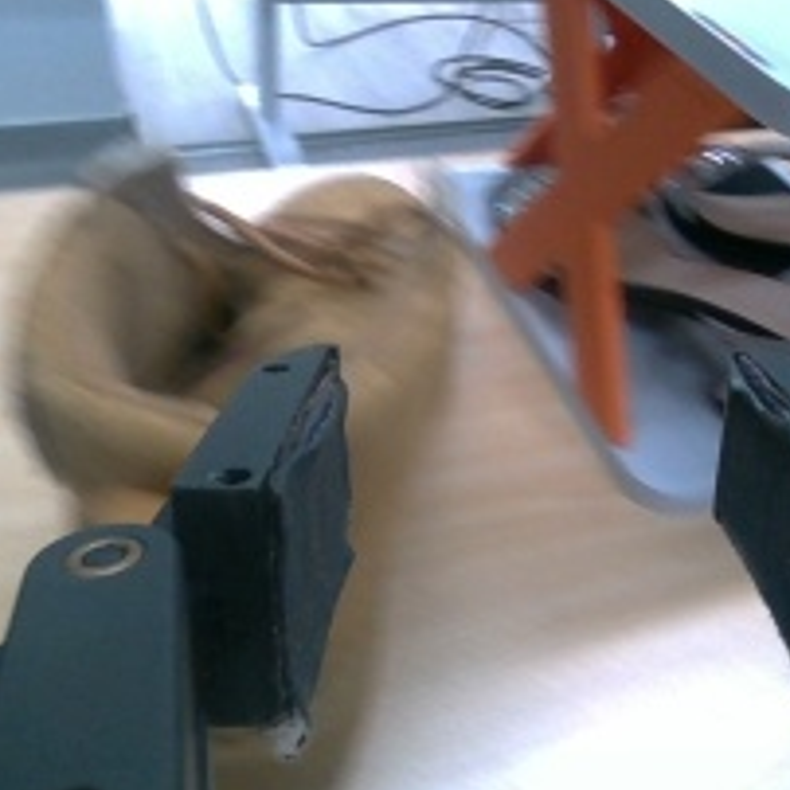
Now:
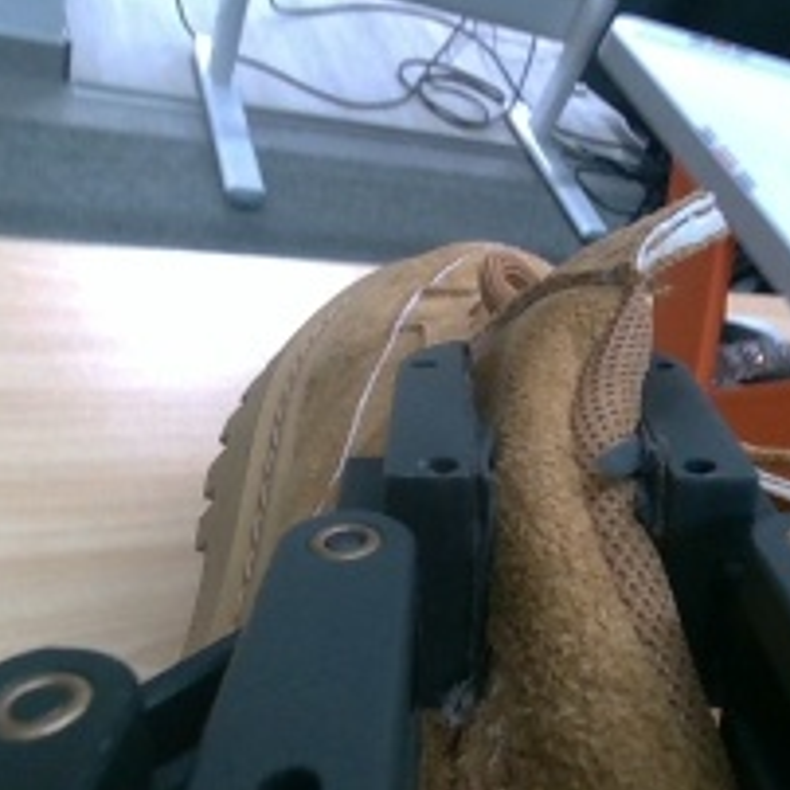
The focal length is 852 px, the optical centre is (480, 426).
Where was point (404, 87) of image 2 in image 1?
[442, 85]
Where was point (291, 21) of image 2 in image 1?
[325, 52]
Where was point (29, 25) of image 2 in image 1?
[95, 109]
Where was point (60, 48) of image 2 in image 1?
[123, 120]
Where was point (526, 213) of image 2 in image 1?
hidden
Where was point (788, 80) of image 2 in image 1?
out of view
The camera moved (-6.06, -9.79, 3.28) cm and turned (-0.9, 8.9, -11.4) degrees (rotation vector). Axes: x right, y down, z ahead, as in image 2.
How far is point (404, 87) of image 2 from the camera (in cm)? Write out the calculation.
Same point in image 1: (442, 85)
Lens distortion: small
Without the rotation = (442, 85) rotated by (0.9, -8.9, 11.4) degrees = (379, 51)
Parallax in y = 51 - 87 = -36 px
Pixels from centre = 51 - 426 = -375 px
Depth = (focal length * move down - pixels from centre * move ahead) / parallax = (852 * (-9.79) - (-375) * 3.28) / (-36) = (-8341.08 - (-1230)) / (-36) = -7111.08 / (-36) = 197.5 cm
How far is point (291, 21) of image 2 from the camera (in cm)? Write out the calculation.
Same point in image 1: (325, 52)
Lens distortion: small
Without the rotation = (325, 52) rotated by (0.9, -8.9, 11.4) degrees = (266, -15)
Parallax in y = -15 - 21 = -36 px
Pixels from centre = -15 - 426 = -441 px
Depth = (focal length * move down - pixels from centre * move ahead) / parallax = (852 * (-9.79) - (-441) * 3.28) / (-36) = (-8341.08 - (-1446.48)) / (-36) = -6894.6 / (-36) = 191.5 cm
